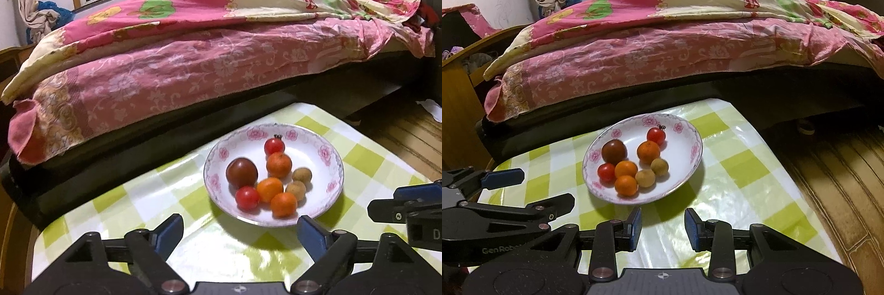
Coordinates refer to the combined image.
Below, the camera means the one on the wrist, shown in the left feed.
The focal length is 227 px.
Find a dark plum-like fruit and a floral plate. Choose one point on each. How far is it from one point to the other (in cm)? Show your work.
Dark plum-like fruit: pixel (242, 172), depth ≈ 27.8 cm
Floral plate: pixel (329, 149), depth ≈ 30.5 cm
Difference in the image plane ≈ 12.9 cm
Depth difference = 30.5 − 27.8 = 2.7 cm
Total distance = √(difference in the image plane² + depth difference²) = √(12.9² + 2.7²) = 13.2 cm
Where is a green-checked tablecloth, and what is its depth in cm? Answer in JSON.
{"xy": [121, 200], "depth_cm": 29.6}
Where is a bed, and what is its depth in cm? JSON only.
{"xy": [207, 54], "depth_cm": 32.7}
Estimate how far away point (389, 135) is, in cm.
80.4
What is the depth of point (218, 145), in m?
0.330
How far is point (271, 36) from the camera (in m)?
0.366
